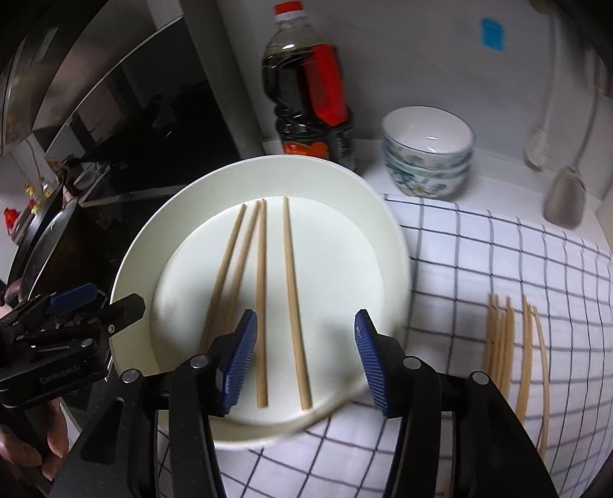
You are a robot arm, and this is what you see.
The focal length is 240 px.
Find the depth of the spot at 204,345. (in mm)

202 millimeters

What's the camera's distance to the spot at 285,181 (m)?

0.281 meters

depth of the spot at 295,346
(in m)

0.189 meters

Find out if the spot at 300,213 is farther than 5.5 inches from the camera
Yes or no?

Yes

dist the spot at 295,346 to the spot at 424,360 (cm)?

11.7 centimeters

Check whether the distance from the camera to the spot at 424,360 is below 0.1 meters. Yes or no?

No

